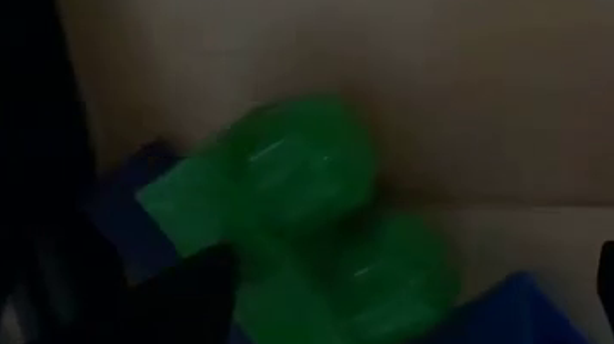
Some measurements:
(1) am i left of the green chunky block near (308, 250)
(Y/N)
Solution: N
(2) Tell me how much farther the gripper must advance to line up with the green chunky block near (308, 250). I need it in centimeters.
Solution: 1.0 centimeters
